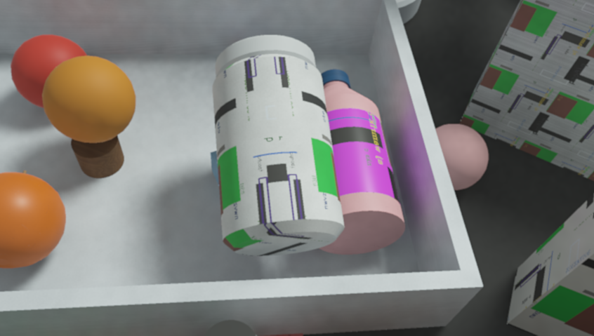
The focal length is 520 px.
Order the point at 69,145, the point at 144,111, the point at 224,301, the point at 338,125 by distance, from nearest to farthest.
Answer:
1. the point at 224,301
2. the point at 338,125
3. the point at 69,145
4. the point at 144,111

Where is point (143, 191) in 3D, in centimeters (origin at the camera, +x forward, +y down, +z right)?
(43.0, 1.9, -12.7)

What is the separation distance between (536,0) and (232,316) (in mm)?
314

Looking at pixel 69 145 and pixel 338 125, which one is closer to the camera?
pixel 338 125

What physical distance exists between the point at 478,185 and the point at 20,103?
0.420 m

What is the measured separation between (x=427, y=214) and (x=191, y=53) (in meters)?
0.289

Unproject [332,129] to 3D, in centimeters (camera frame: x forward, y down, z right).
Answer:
(40.0, -3.0, 2.7)

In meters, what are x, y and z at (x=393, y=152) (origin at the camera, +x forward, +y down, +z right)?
(0.468, -0.014, 0.087)

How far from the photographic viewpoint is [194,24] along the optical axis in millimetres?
498

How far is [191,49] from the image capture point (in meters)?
0.522

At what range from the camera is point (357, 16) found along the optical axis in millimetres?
506

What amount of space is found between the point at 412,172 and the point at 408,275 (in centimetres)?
11.4

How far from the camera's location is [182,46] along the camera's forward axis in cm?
51.8

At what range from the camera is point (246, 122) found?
324 mm

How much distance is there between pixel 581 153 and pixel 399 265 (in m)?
0.202

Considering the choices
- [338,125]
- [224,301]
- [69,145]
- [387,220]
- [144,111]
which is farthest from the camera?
[144,111]

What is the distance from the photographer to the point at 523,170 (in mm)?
480

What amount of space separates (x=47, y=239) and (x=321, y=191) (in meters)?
0.193

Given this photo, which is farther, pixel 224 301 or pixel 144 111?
pixel 144 111

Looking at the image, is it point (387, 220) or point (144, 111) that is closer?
point (387, 220)

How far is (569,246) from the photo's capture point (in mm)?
333

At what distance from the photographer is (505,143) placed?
496mm

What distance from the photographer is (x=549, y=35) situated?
0.400 meters
